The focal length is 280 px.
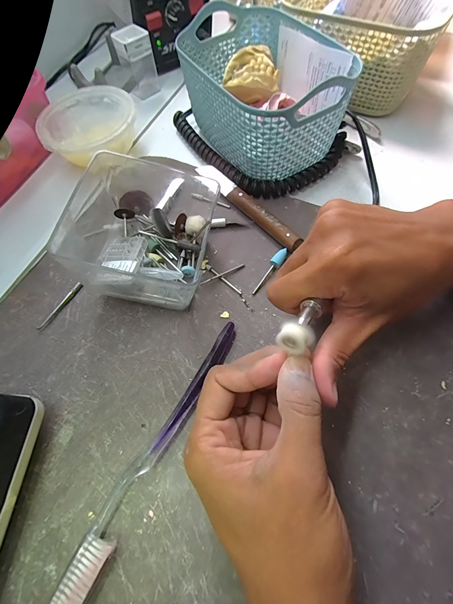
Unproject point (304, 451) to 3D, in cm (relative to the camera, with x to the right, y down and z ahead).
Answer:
(3.3, 6.4, 12.1)

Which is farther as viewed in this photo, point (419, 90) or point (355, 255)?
point (419, 90)

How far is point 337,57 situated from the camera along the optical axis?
0.813ft

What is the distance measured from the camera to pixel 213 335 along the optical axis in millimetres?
223

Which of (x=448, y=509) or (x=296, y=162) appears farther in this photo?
(x=296, y=162)

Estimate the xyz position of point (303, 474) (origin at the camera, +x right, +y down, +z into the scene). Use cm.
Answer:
(3.2, 7.2, 11.7)

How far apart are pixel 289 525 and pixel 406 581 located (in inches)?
4.26

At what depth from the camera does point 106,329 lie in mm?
230

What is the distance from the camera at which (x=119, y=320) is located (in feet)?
0.765

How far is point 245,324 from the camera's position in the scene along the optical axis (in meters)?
0.226

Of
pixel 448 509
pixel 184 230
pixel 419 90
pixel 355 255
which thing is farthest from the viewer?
pixel 419 90

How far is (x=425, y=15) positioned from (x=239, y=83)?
216 mm

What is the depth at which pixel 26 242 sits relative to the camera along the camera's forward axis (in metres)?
0.275

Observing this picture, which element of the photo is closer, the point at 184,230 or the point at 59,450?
the point at 59,450

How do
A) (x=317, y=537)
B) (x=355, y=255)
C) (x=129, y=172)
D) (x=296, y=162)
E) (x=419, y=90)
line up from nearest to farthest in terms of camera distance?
(x=317, y=537), (x=355, y=255), (x=129, y=172), (x=296, y=162), (x=419, y=90)

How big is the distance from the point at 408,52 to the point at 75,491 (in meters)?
0.457

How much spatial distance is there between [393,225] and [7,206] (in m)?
0.353

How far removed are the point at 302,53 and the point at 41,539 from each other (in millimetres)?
449

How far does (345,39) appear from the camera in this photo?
0.913 feet

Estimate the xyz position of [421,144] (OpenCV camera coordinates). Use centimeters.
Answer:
(21.6, -17.4, 31.0)

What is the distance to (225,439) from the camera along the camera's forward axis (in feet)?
0.477

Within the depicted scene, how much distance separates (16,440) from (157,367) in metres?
0.091

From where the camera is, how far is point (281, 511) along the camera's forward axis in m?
0.114
